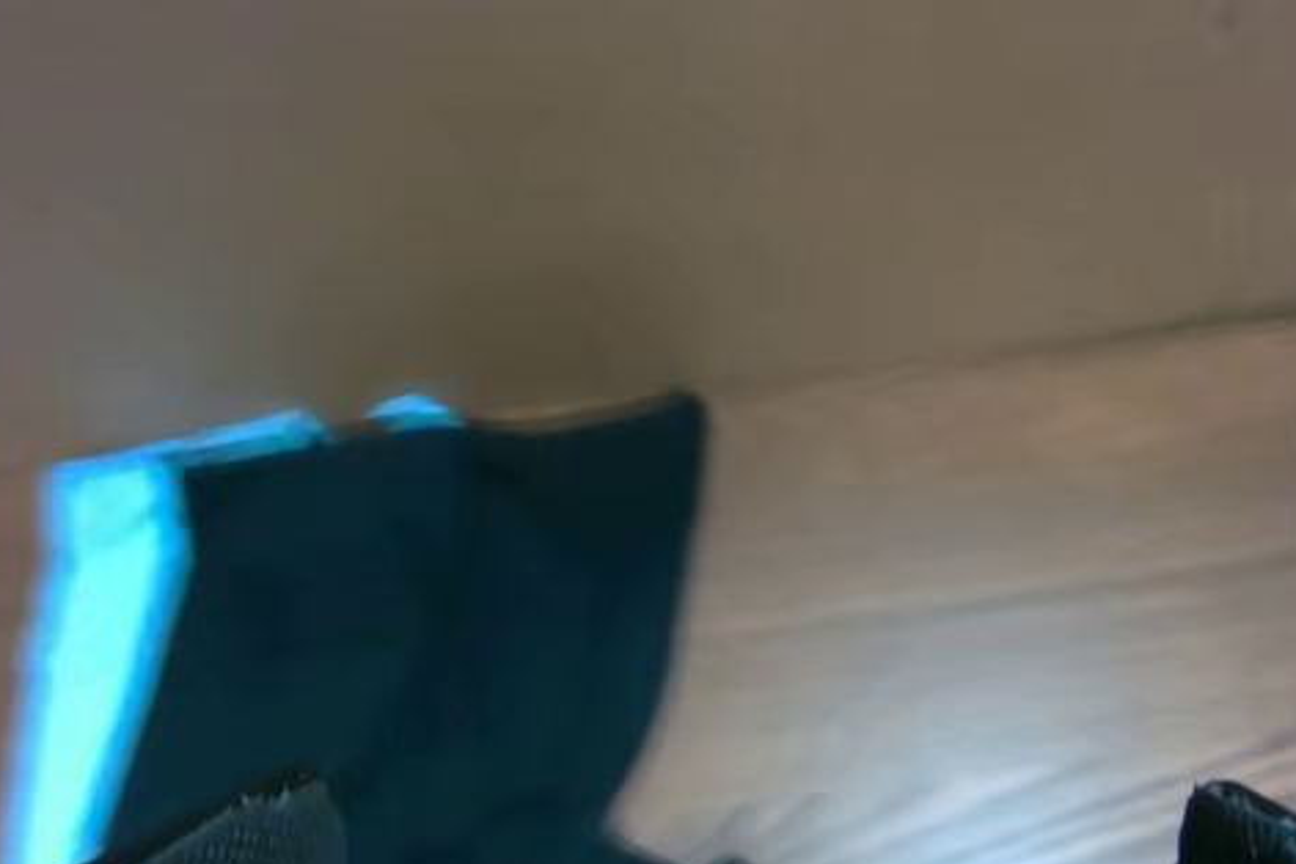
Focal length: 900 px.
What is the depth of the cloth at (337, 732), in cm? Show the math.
Real size ~ 25.1 cm
Opposite edges: (134, 755), (659, 696)
Size in pixels = sqrt((659 - 134)**2 + (755 - 696)**2) = 528 px
Depth = focal length * real size / size in pixels = 900 * 25.1 / 528 = 42.8 cm
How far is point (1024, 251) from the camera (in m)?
0.479
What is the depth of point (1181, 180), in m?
0.446
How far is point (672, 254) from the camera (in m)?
0.446
